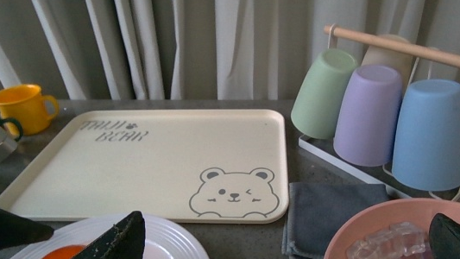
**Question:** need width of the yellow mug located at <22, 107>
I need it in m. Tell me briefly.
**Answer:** The real width of the yellow mug located at <22, 107> is roughly 0.069 m.

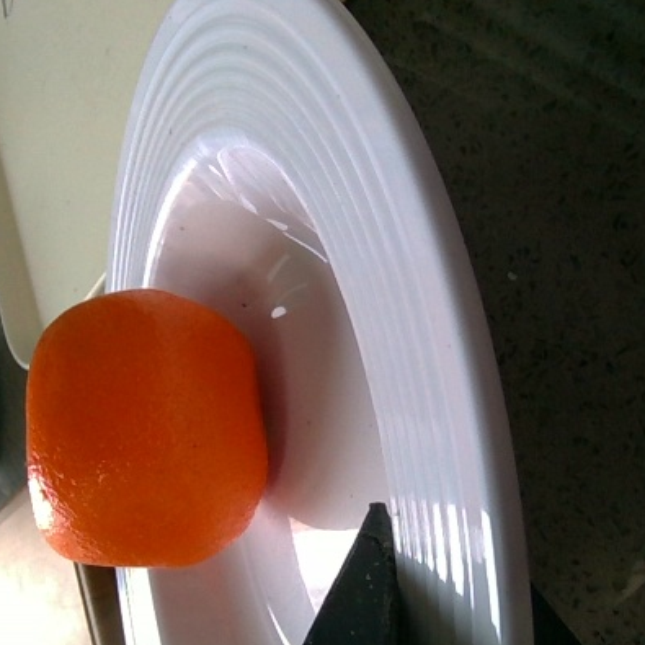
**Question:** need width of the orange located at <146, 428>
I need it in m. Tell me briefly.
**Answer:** The real width of the orange located at <146, 428> is roughly 0.053 m.

